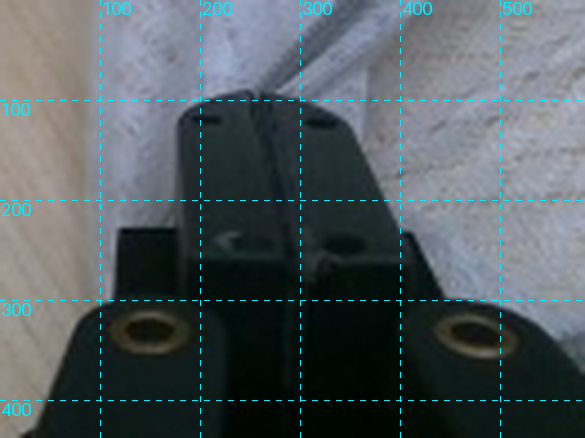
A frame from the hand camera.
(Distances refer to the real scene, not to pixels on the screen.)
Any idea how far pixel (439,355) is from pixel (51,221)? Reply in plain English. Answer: Straight line: 57 mm.
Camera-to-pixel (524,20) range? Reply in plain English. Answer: Approximately 124 mm.
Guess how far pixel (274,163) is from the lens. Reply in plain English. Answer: Roughly 88 mm from the viewpoint.
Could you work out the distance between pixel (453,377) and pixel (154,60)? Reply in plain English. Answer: Roughly 51 mm in a straight line.
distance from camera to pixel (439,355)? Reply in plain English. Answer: Roughly 70 mm.
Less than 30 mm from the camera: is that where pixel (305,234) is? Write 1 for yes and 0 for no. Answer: 0
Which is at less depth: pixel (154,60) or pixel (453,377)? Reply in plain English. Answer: The nearer one is pixel (453,377).
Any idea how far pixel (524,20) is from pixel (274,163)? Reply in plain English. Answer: About 51 mm apart.
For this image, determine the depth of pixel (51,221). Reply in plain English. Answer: Maybe 112 mm.
